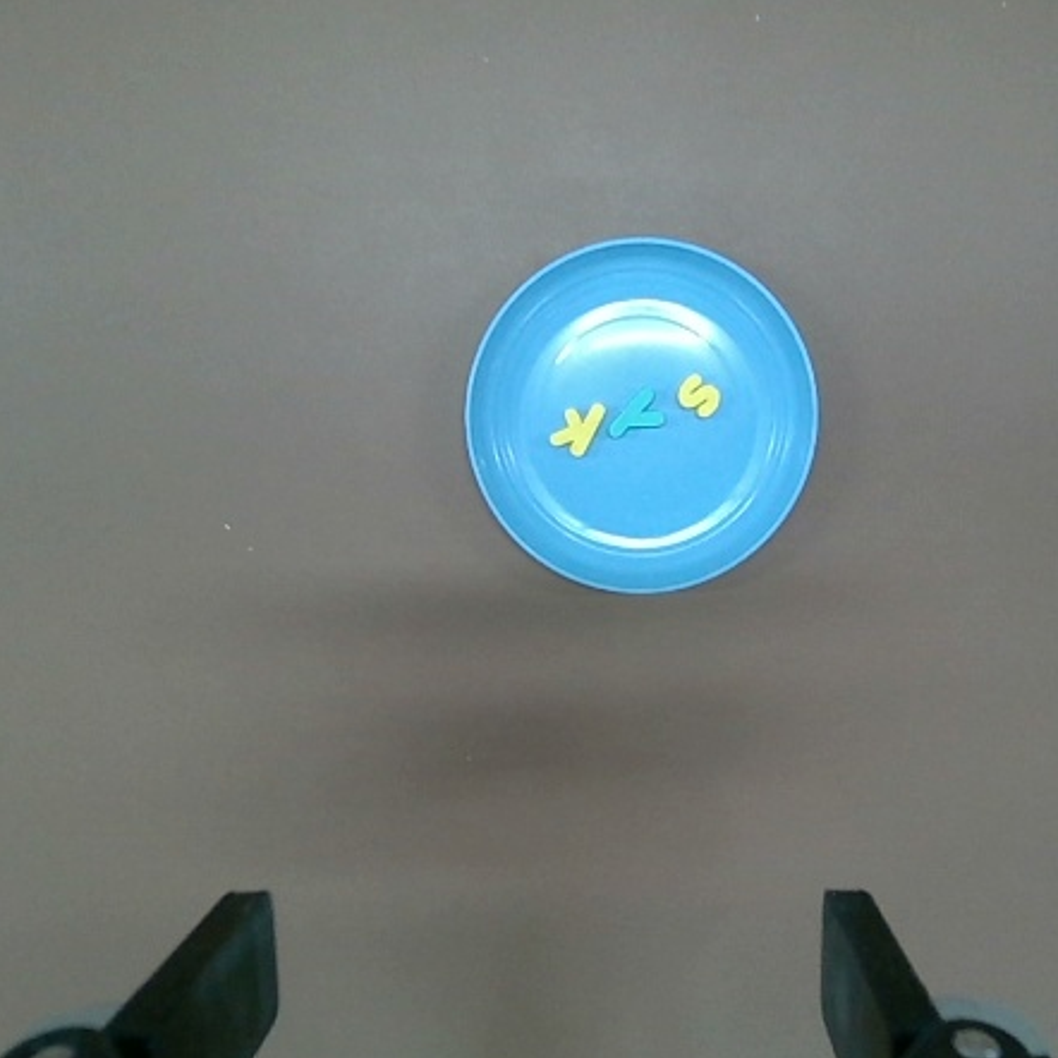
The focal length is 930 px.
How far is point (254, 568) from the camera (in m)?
0.552
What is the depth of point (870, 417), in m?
0.548
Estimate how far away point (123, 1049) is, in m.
0.111
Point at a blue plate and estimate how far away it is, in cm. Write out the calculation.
Position in the image: (642, 384)
Edges: (642, 240), (642, 592)
Span in pixels = 592 − 240 = 352 px
True span ≈ 19.7 cm
Distance = focal length × true span / span in pixels = 930 × 19.7 / 352 = 52.0 cm
